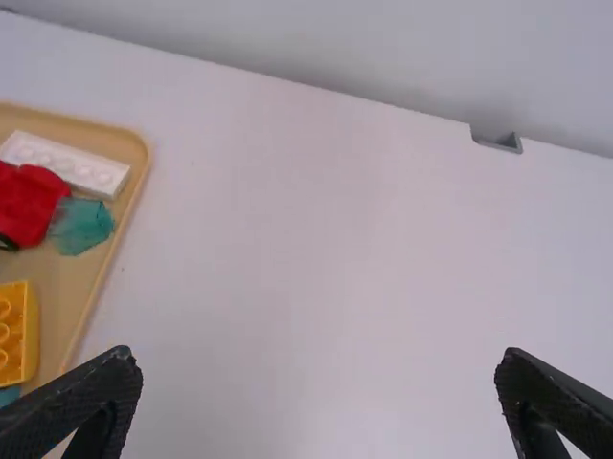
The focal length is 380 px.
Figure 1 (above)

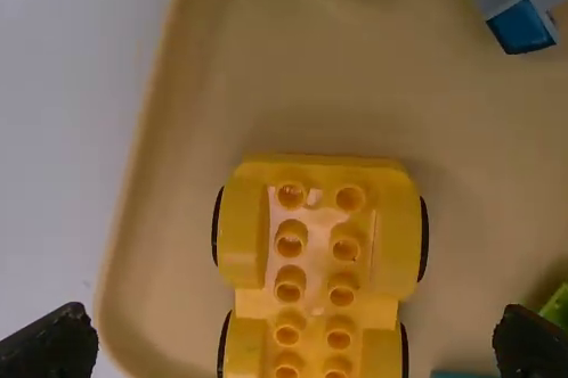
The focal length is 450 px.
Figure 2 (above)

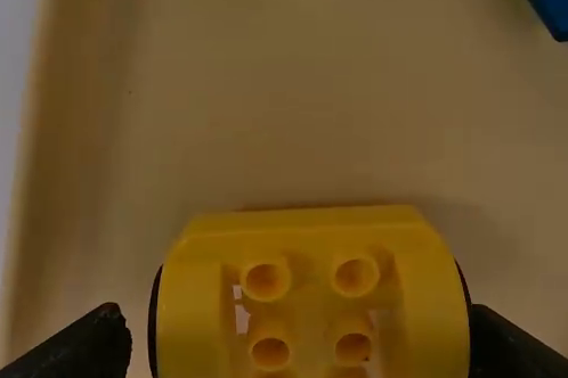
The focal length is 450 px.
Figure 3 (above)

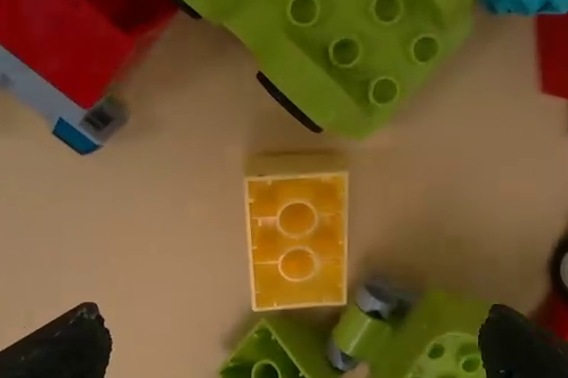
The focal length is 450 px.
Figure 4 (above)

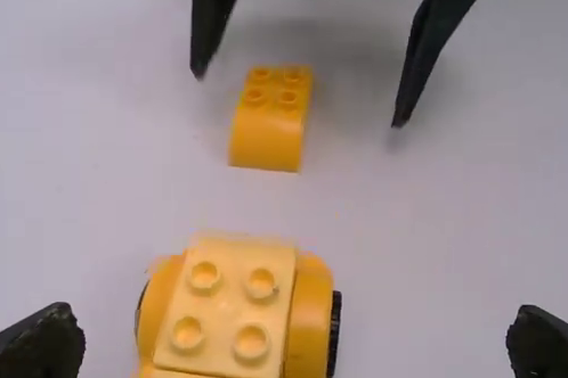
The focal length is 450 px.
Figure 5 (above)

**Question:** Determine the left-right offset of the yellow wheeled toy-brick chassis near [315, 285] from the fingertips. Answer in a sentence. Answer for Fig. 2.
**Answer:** I need to move sideways to line up with the yellow wheeled toy-brick chassis near [315, 285], and the move is 0.7 cm right.

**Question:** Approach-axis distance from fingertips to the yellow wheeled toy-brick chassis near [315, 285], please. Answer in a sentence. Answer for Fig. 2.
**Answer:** The gripper's remaining advance to be level with the yellow wheeled toy-brick chassis near [315, 285] is 3.9 cm.

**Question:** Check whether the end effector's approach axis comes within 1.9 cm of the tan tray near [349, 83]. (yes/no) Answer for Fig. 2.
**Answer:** no

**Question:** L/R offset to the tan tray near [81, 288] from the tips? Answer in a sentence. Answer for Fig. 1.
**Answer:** The left/right gap between the gripper fingers and the tan tray near [81, 288] measures 17.0 cm left.

